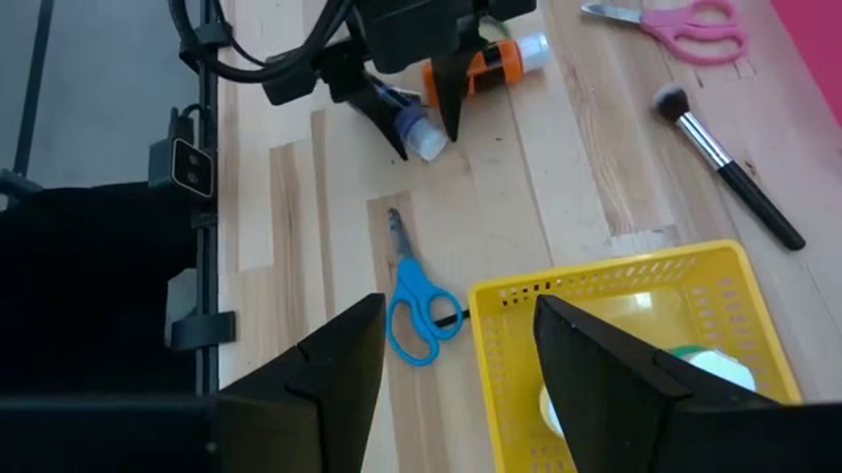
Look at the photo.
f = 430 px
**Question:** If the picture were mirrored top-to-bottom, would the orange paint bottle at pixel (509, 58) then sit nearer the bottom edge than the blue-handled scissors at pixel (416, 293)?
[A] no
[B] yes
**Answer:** [B] yes

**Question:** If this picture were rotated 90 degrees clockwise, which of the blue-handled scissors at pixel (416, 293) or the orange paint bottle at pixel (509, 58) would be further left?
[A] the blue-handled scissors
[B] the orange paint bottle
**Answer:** [A] the blue-handled scissors

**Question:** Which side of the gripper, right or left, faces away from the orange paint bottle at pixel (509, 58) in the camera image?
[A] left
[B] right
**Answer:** [A] left

